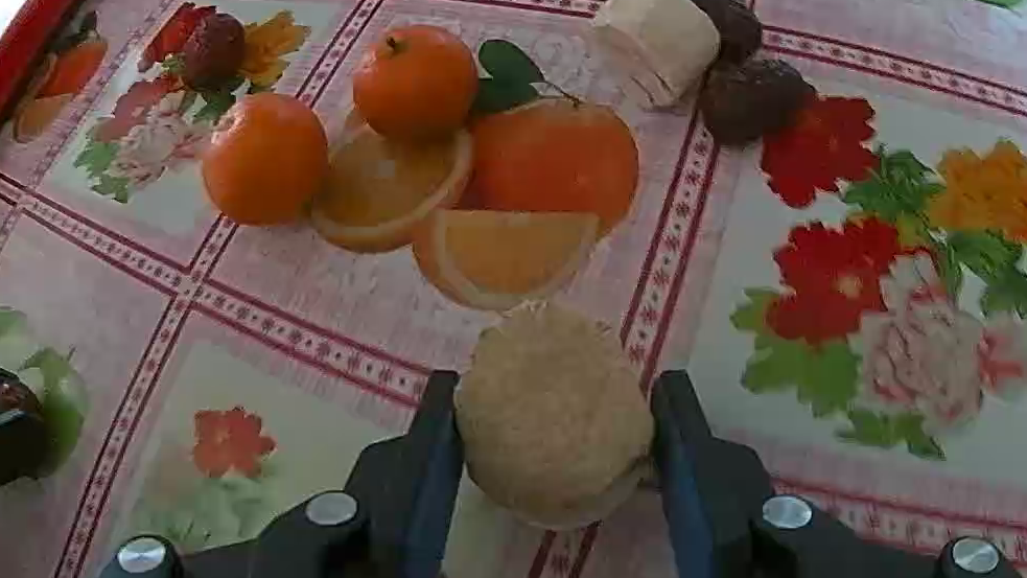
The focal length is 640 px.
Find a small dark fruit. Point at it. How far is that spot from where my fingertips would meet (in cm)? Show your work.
Where the fingertips would meet: pixel (560, 407), depth: about 12.9 cm
Small dark fruit: pixel (750, 99), depth: about 14.8 cm
Forward = object depth - fingertip depth = 14.8 - 12.9 = 1.9 cm
Right of the fingertips: about 4.6 cm
Down from the fingertips: about -6.8 cm
Straight-line distance = sqrt(forward^2 + right^2 + down^2) = sqrt(1.9^2 + 4.6^2 + (-6.8)^2) = 8.4 cm
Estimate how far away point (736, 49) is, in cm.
16.0
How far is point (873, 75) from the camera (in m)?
0.16
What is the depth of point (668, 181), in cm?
15.7
